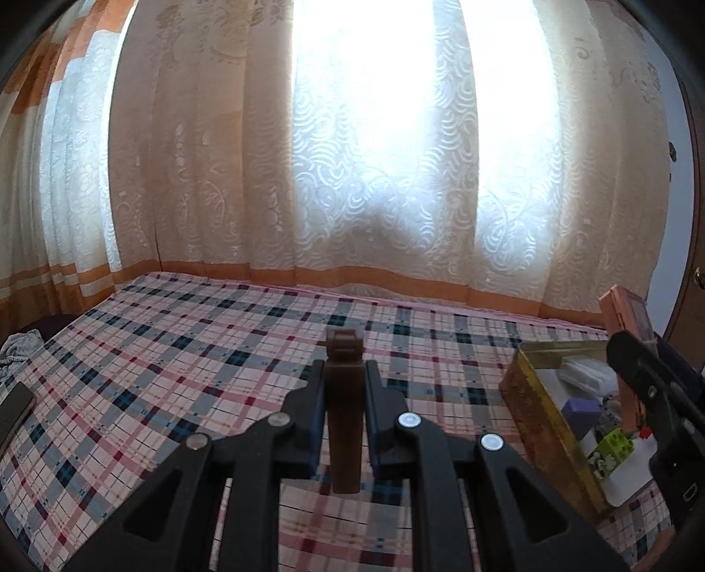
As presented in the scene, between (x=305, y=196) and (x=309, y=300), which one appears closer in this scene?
(x=305, y=196)

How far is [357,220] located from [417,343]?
0.684 ft

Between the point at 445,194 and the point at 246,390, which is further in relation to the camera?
the point at 445,194

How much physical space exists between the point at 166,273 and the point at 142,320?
0.18 m

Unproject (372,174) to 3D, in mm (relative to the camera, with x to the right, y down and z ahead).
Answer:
(42, -190, 370)

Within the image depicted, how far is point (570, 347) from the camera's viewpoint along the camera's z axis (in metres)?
0.23

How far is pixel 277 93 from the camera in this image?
11.04 inches

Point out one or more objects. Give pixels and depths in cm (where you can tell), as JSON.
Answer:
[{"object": "purple block", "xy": [582, 416]}, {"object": "plaid bedsheet", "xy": [176, 361], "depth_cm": 25.0}, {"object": "green brick", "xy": [617, 447]}, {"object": "long brown comb-like stick", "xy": [344, 409], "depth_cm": 10.8}, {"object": "dark phone", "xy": [13, 416]}, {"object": "tin", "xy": [533, 409], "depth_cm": 17.3}]

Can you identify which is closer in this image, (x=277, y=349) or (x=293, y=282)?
(x=277, y=349)

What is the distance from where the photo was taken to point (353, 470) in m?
0.12

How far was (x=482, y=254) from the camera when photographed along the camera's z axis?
1.193 ft

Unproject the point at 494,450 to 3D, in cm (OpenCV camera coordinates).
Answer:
(4.3, 4.3, 6.0)

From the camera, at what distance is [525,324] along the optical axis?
1.157ft

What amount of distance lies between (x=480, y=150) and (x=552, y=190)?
123 mm

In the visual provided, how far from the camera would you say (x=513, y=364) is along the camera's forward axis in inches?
8.71

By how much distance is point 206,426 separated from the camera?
0.608 ft

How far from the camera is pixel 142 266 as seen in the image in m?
0.47

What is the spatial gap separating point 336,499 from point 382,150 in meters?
0.41
